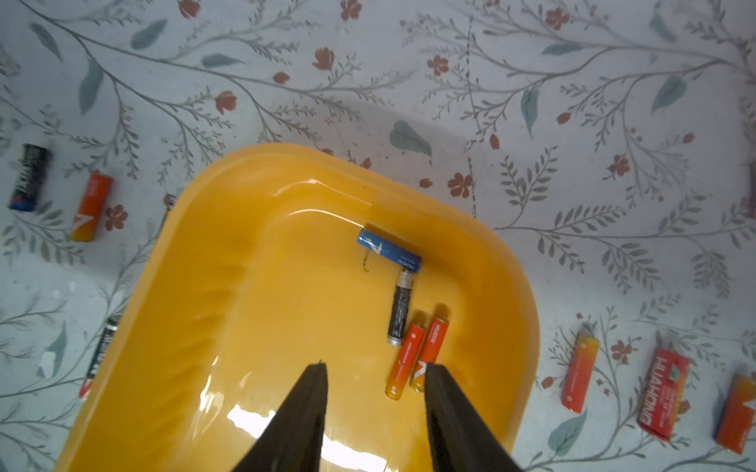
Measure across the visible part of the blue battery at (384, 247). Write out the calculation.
Real size ≈ 4.3 cm
Edges: (359, 234), (420, 266)
Apparent size = √((420 − 359)² + (266 − 234)²) = 69 px
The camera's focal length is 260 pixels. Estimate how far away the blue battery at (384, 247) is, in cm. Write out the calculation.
Distance from the camera = focal length × real size ÷ apparent size = 260 × 4.3 ÷ 69 = 16.2 cm
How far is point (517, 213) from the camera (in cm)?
18.0
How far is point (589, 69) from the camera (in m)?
0.188
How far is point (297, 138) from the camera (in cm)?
18.8
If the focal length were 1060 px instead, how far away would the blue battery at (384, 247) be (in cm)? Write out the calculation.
Distance from the camera = focal length × real size ÷ apparent size = 1060 × 4.3 ÷ 69 = 66.1 cm
